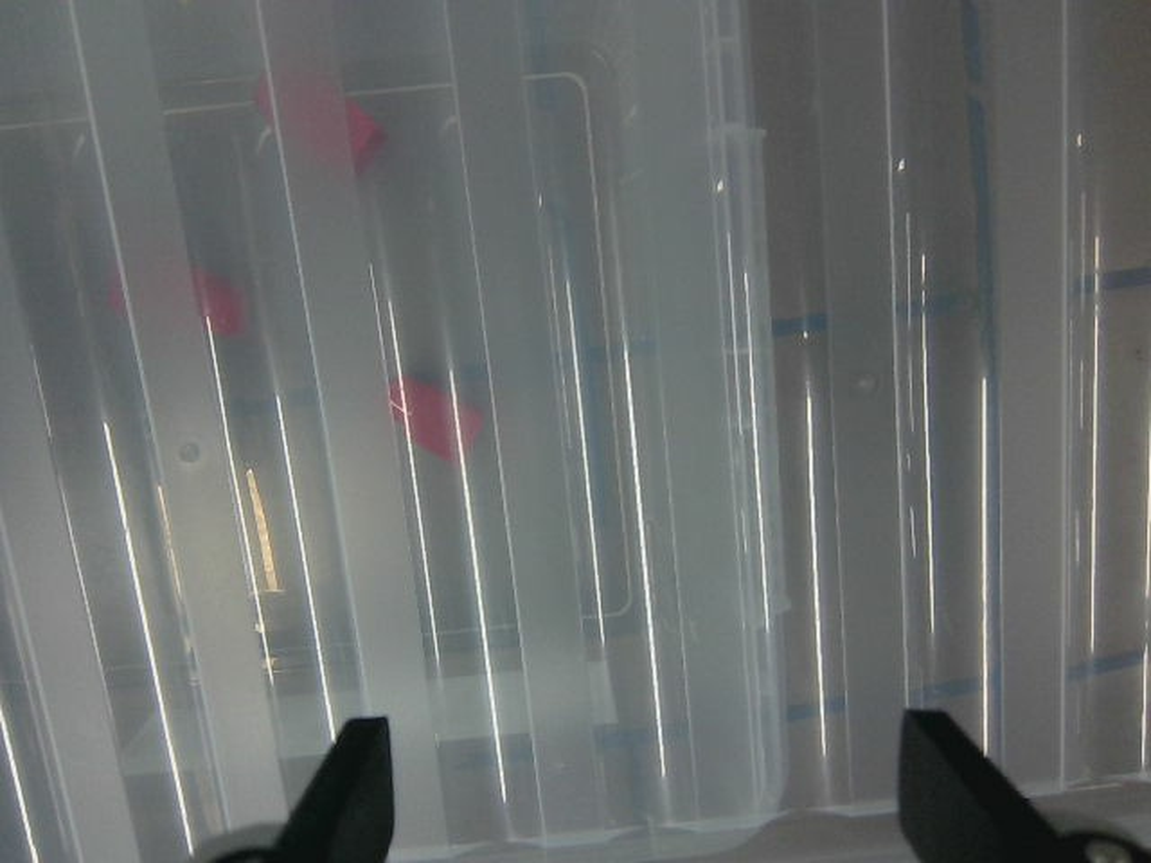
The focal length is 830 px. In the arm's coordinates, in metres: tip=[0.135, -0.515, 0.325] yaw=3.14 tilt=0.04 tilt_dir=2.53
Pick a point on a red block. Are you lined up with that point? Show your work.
Red block: pixel (421, 409)
Spot straight below the gripper: (582, 466)
Error right in the picture ≈ -0.090 m
Error up in the picture ≈ 0.037 m
Picture right, in the arm's axes = (cos(yaw), sin(yaw)) = (cos(3.14), sin(3.14)) = (-1.000, 0.002)
Picture up, in the arm's axes = (-sin(yaw), cos(yaw)) = (-0.002, -1.000)
Move = error right × picture right + error up × picture up = -0.090 × (-1.000, 0.002) + 0.037 × (-0.002, -1.000) = (0.090, -0.037) m
Goal = tip + move = (0.135, -0.515) + (0.090, -0.037) = (0.225, -0.552) m
Distance to move = √(0.090² + (-0.037)²) = 0.097 m
Lined up (within 0.02 m)? 0.097 ≥ 0.02, so no
